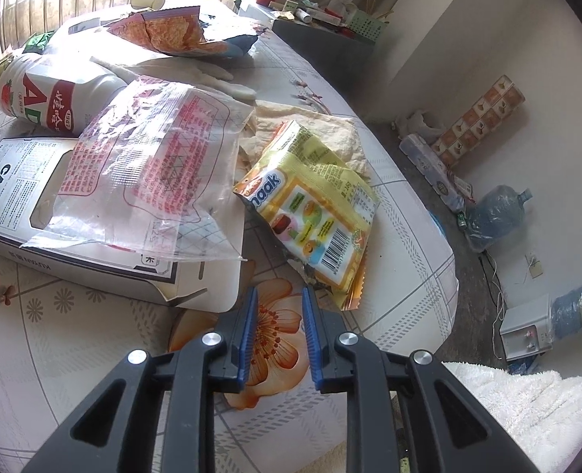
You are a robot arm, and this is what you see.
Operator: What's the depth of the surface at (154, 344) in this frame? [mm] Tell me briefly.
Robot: About 103 mm from the camera.
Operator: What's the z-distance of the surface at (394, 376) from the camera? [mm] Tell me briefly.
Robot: Estimated at 65 mm.
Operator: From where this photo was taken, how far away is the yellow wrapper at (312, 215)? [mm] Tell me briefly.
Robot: 142 mm, roughly.
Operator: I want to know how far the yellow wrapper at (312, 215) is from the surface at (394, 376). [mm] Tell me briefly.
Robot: Around 98 mm, point to point.
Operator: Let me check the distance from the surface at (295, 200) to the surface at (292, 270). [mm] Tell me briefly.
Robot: It's about 44 mm.
